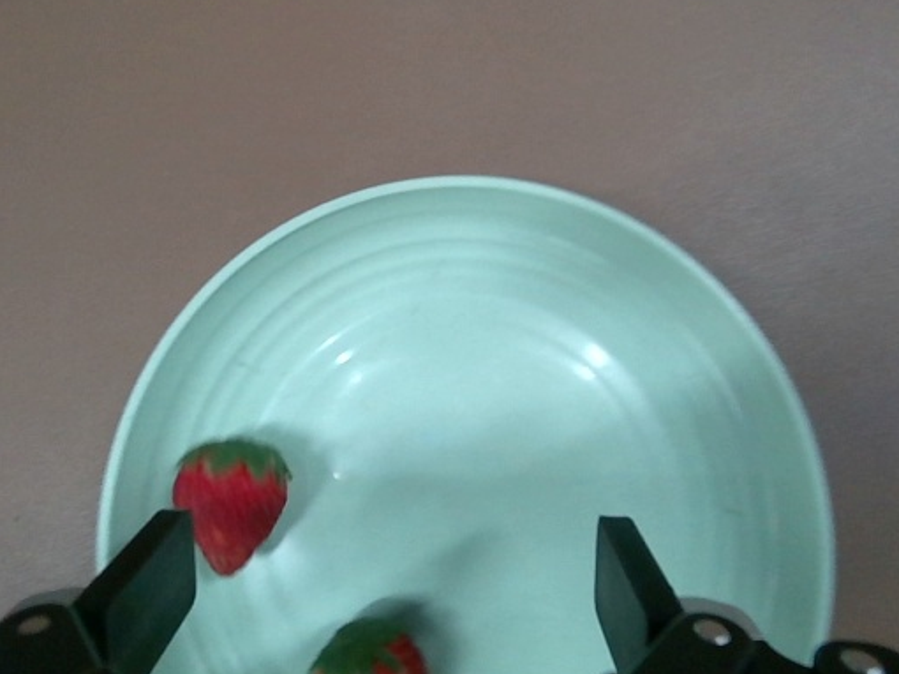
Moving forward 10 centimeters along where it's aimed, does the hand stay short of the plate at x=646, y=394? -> no
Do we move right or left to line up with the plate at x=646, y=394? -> right
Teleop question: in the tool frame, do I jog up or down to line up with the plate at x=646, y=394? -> up
